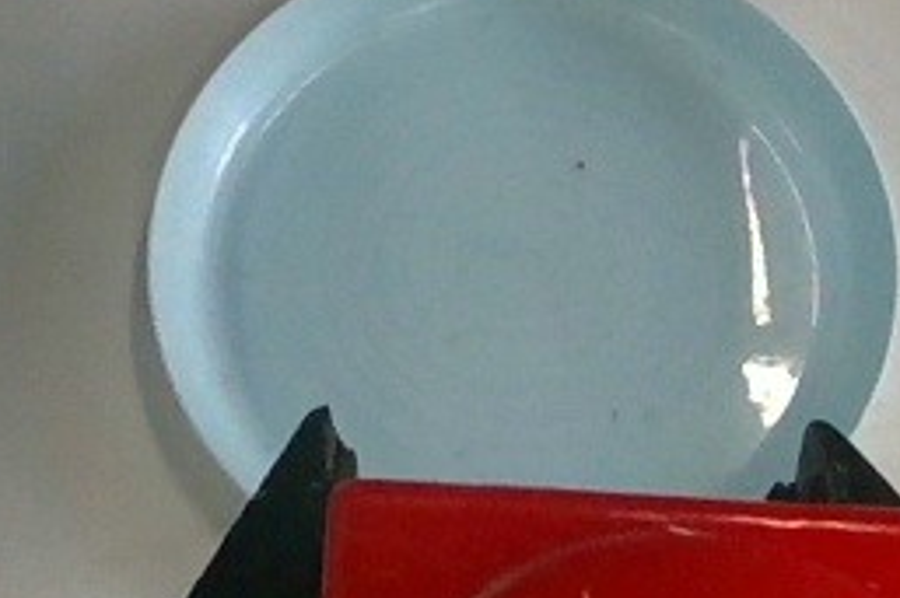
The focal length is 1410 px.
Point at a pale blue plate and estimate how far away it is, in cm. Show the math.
Position in the image: (520, 201)
Endpoints: (156, 208), (888, 218)
Size in the image = √((888 − 156)² + (218 − 208)²) = 732 px
Real size ≈ 18.4 cm
Distance = focal length × real size / size in the image = 1410 × 18.4 / 732 = 35.4 cm
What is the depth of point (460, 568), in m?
0.072
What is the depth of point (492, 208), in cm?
36.6
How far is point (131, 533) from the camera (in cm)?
32.5
